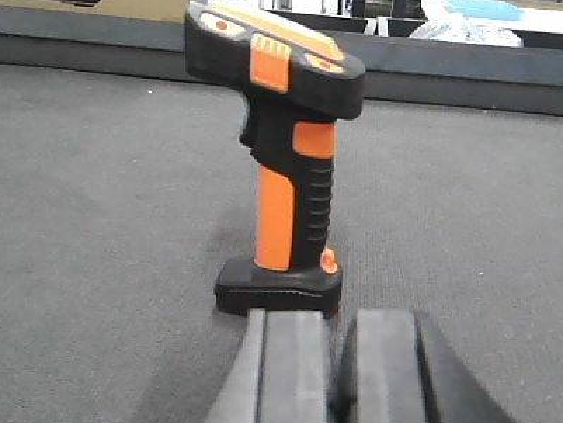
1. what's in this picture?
A handheld device with a pistol-style grip, in black and orange, is on a dark grey surface, with gripper fingers at the bottom edge and some clutter in the background.
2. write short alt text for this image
Black and orange handheld scanner-like tool on a dark surface in front of a gripper.
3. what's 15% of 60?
9
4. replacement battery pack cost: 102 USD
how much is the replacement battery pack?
102 USD
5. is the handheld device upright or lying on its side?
It's standing upright on its base.
6. Now determine: the scanner gun at pixel 285,160 or the spot at pixel 455,277, which is farther from the camera?
The spot at pixel 455,277 is the more distant one.
